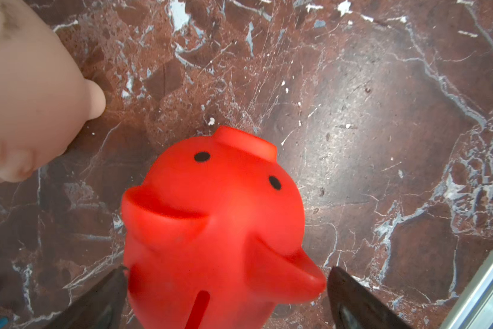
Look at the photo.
Looking at the image, how far left or right of the fingertips is the peach piggy bank seen at x=19, y=99?
1. 100 millimetres to the left
2. 100 millimetres to the right
1
how much further does the gripper need to advance to be level with the peach piggy bank seen at x=19, y=99
1. 67 millimetres
2. 37 millimetres
2
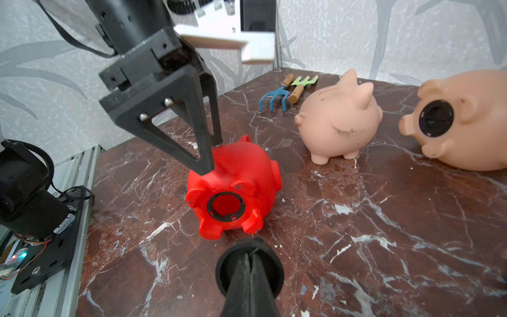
Looking at the image, how far left or right of the fingertips is the pig seen at x=338, y=119?
1. 123 millimetres to the left
2. 123 millimetres to the right
2
how much further does the gripper need to advance to be level with the red piggy bank seen at x=229, y=196
1. 99 millimetres
2. 59 millimetres
1
